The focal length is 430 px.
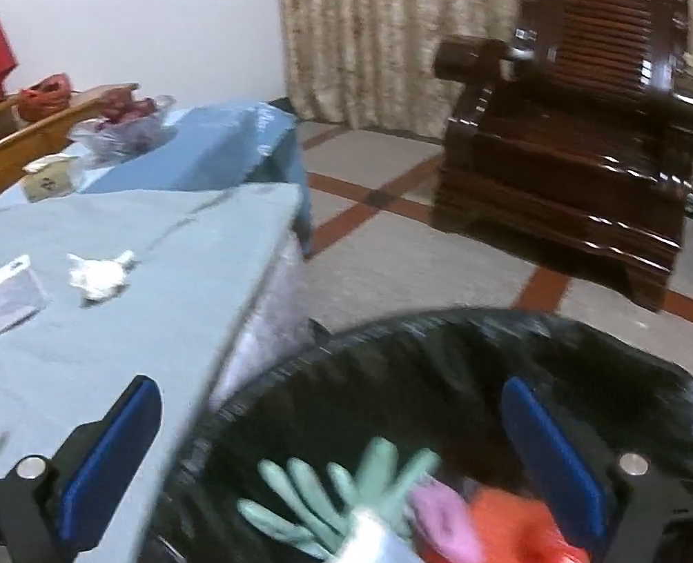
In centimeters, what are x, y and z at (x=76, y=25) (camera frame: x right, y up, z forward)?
(-122.3, 114.7, 137.4)

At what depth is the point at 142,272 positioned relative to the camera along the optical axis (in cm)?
43.6

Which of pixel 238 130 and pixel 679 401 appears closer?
pixel 679 401

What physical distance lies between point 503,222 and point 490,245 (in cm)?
11.6

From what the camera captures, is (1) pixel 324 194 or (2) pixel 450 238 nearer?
(2) pixel 450 238

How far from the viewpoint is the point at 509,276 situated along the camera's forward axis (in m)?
1.169

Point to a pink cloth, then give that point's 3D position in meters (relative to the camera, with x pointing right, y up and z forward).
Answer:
(445, 521), at (0.070, -0.168, 0.257)

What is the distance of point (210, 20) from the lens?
6.311 feet

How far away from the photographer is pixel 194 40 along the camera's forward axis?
191.5 cm

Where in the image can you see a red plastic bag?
(552, 559)

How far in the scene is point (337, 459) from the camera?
11.69 inches

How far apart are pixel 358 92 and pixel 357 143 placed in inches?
14.47

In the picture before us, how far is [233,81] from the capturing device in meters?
2.227

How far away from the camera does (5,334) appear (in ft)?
1.200

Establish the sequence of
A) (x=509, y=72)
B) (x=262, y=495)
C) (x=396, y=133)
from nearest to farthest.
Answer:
(x=262, y=495)
(x=509, y=72)
(x=396, y=133)

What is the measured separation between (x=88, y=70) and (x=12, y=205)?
126.0cm

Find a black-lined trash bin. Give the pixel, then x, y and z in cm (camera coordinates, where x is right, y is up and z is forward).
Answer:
[469, 338], at (9.1, -4.2, 30.2)

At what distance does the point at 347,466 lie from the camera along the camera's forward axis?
29.9cm

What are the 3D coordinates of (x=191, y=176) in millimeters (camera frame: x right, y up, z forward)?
(-283, 189, 722)

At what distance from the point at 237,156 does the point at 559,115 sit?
1.146m

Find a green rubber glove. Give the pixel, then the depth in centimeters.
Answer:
(372, 478), 28.5 centimeters
